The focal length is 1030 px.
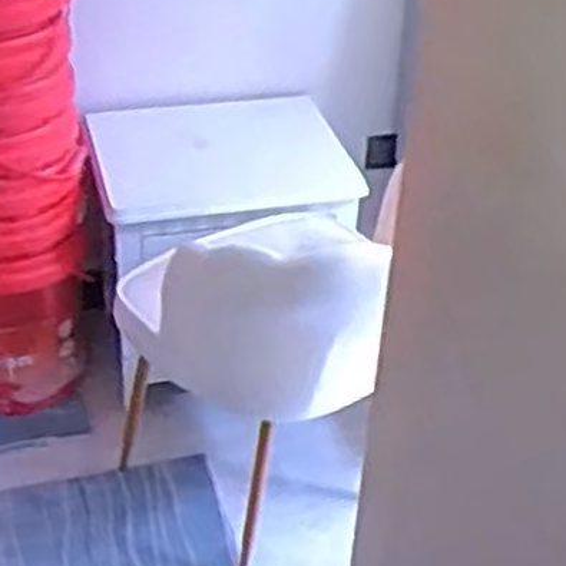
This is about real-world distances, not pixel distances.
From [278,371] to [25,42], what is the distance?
639 mm

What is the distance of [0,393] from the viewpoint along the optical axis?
1922mm

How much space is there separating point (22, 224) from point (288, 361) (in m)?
0.58

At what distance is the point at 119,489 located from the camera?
182.6cm

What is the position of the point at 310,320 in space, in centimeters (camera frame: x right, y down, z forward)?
(3.5, 4.8, 132.9)

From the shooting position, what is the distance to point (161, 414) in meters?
2.01

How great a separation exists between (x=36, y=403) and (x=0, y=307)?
0.763ft

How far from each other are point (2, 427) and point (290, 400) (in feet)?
2.41

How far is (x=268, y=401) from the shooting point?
1.46 m

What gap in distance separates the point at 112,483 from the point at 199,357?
1.581ft

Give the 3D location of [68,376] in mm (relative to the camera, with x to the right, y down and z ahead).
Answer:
(-419, 182, 1991)

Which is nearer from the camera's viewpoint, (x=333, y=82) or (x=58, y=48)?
(x=58, y=48)

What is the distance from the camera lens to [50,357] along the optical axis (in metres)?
1.93

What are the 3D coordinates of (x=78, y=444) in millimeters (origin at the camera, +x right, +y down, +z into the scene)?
(-383, 303, 1905)

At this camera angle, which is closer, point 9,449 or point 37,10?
point 37,10

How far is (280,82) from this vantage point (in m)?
2.13

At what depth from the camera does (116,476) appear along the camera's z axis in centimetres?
184.8

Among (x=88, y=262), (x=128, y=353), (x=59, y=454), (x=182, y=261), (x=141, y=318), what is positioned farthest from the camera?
(x=88, y=262)

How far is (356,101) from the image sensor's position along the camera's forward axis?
2.10 meters

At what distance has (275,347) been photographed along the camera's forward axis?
139.2 cm

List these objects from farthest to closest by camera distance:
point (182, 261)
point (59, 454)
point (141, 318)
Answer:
point (59, 454), point (141, 318), point (182, 261)

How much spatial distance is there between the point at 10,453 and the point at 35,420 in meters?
0.08

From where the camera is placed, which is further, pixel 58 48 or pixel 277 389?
pixel 58 48
